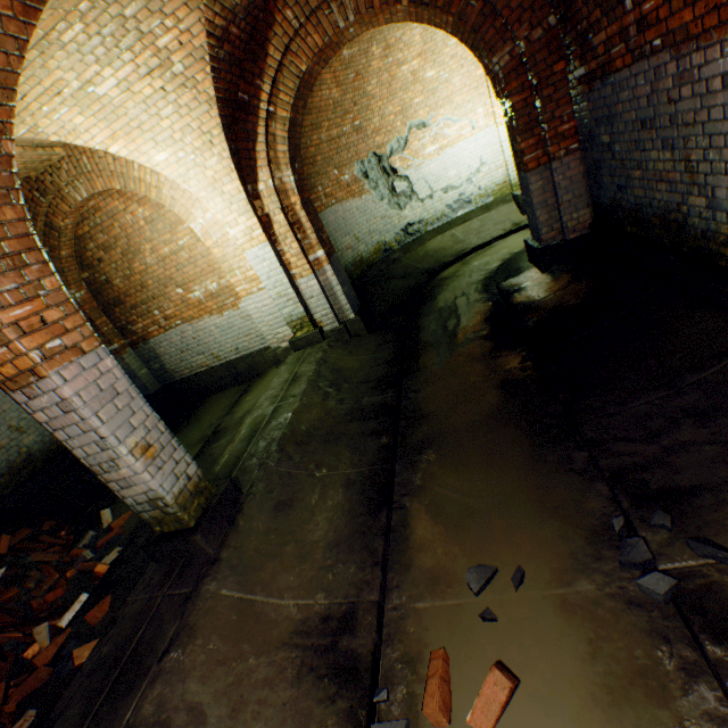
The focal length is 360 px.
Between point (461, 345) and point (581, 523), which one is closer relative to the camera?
point (581, 523)

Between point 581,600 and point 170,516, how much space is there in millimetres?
3000

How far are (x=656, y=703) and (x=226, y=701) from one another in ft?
7.43

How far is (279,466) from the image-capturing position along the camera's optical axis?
381cm

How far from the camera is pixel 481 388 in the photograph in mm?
4172

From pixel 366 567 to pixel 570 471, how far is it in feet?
5.63

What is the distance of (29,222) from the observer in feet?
8.03

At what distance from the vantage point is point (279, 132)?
207 inches

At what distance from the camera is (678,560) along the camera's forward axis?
1.95 meters

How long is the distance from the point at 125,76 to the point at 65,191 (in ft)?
10.3

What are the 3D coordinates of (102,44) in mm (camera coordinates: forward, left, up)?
(3668, 2631, 3215)

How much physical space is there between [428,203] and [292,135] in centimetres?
519

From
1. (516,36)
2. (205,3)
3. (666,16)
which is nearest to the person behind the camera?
(666,16)

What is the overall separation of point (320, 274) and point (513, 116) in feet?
11.6

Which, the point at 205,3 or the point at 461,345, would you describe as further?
the point at 461,345

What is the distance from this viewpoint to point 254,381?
7.31 metres

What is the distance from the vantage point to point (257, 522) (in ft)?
10.6

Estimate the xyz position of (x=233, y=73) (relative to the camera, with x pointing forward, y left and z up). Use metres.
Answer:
(4.64, 1.66, 3.71)

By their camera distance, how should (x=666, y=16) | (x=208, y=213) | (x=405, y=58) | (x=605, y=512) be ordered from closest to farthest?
(x=605, y=512)
(x=666, y=16)
(x=208, y=213)
(x=405, y=58)

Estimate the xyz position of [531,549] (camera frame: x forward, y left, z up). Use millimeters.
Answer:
(2438, -1124, -1245)

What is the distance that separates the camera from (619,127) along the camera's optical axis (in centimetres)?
379

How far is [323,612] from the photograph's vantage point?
2.52 metres

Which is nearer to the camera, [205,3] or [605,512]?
[605,512]
